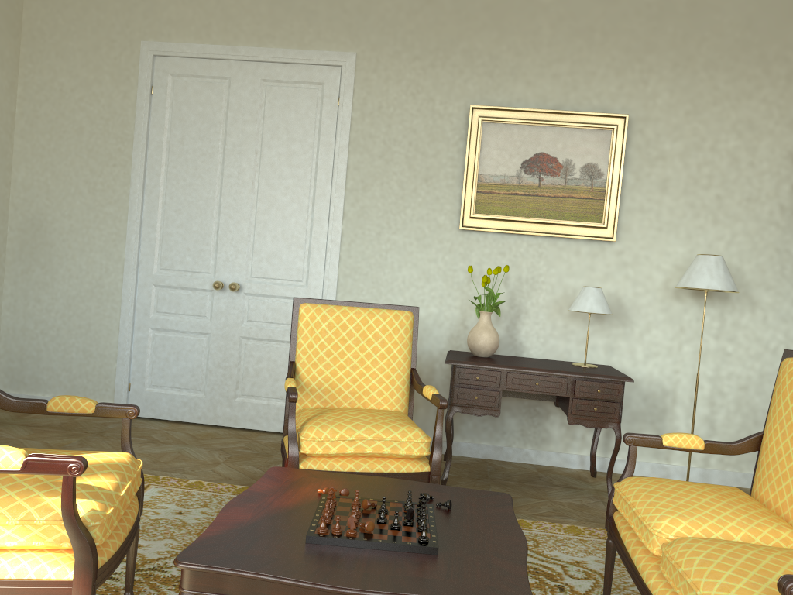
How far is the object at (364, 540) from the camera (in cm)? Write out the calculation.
Edge pixels: (310, 521), (438, 532)
Real span ≈ 37.9 cm
Span in pixels = √((438 − 310)² + (532 − 521)²) = 128 px
Focal length ≈ 690 px
Depth = focal length × real span / span in pixels = 690 × 37.9 / 128 = 204.3 cm
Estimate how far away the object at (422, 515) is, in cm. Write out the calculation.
Edge pixels: (421, 502), (422, 524)
Real span ≈ 6.4 cm
Span in pixels = √((422 − 421)² + (524 − 502)²) = 22 px
Depth = focal length × real span / span in pixels = 690 × 6.4 / 22 = 200.7 cm
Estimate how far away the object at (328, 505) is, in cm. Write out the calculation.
Edge pixels: (332, 490), (325, 521)
Real span ≈ 9.3 cm
Span in pixels = √((332 − 325)² + (521 − 490)²) = 32 px
Depth = focal length × real span / span in pixels = 690 × 9.3 / 32 = 200.5 cm
